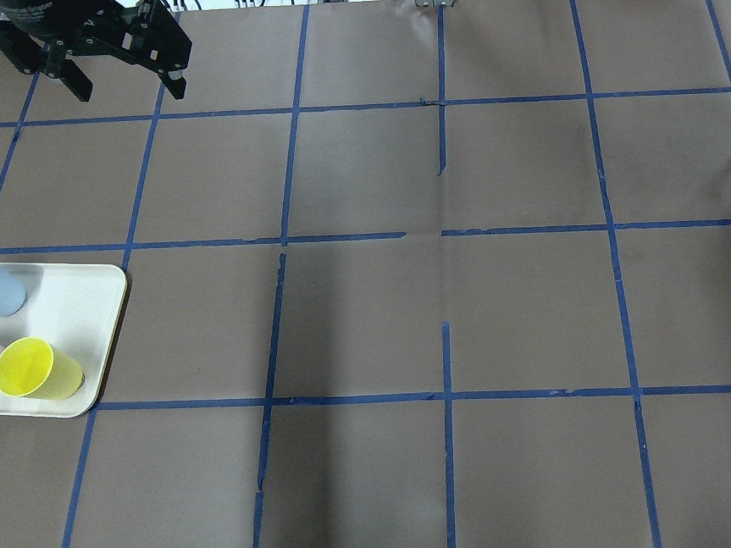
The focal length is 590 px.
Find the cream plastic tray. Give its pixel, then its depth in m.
(74, 307), 0.864 m
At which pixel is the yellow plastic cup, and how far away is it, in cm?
(28, 366), 79.2 cm
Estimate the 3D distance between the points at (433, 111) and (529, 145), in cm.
17.0
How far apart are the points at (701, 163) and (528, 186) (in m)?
0.269
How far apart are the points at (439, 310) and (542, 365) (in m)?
0.160
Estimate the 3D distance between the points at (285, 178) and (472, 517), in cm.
56.6
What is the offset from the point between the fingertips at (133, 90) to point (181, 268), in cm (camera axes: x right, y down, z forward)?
-8.9, 18.4, 31.9
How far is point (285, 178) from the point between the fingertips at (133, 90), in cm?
38.5
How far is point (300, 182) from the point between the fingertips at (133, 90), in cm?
38.6
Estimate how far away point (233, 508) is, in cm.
74.3
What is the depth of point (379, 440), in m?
0.768
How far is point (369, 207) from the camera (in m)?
0.907
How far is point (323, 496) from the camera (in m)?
0.744
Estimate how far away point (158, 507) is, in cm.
74.6
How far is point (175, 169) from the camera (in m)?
0.955
